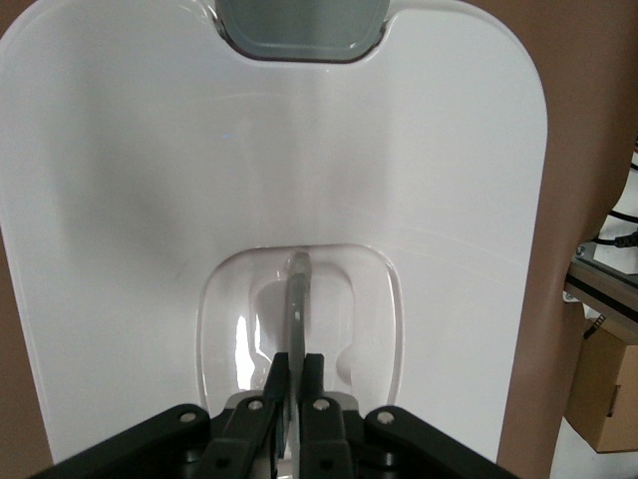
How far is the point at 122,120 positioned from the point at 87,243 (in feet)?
0.171

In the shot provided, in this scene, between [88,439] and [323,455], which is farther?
[88,439]

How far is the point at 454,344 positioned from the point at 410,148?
0.290 feet

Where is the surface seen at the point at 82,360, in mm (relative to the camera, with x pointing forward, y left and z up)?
(167, 105, -51)

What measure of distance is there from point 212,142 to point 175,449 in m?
0.102

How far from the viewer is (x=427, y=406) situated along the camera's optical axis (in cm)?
17.8

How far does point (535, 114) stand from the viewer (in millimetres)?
135

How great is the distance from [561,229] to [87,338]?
49.0 cm

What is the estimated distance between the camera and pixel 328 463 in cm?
8.7

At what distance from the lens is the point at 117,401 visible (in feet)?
0.574

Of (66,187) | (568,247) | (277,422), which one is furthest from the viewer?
(568,247)

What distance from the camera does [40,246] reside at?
0.511 feet

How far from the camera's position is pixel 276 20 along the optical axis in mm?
121

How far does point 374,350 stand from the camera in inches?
6.57

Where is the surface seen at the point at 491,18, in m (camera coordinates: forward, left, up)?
(0.121, -0.054, 0.071)

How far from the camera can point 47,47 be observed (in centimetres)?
13.3

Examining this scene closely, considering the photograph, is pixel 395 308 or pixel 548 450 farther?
pixel 548 450

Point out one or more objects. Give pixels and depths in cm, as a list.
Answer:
- lid (130, 200): 15.1 cm
- cardboard carton (607, 389): 50.6 cm
